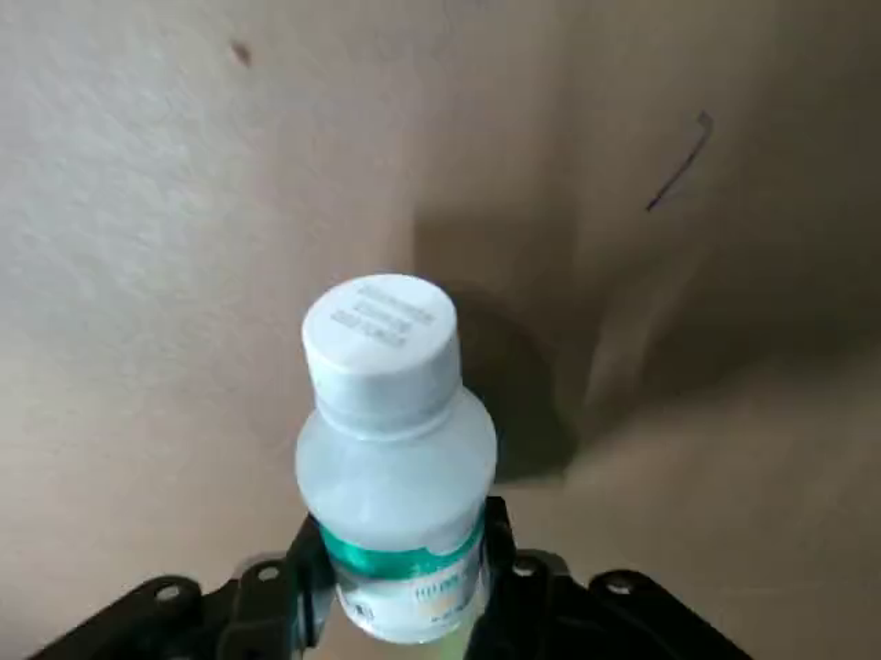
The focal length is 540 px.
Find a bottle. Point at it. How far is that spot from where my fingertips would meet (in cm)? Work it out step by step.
Where the fingertips would meet: pixel (413, 519), depth ≈ 15.6 cm
Bottle: pixel (395, 446), depth ≈ 10.1 cm
Forward = object depth - fingertip depth = 10.1 - 15.6 = -5.5 cm
Right of the fingertips ≈ 0.0 cm
Down from the fingertips ≈ -3.3 cm
Straight-line distance = √(forward² + right² + down²) = √((-5.5)² + 0.0² + (-3.3)²) = 6.4 cm
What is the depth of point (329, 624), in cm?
25.6
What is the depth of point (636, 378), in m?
0.14
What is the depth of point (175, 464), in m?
0.18
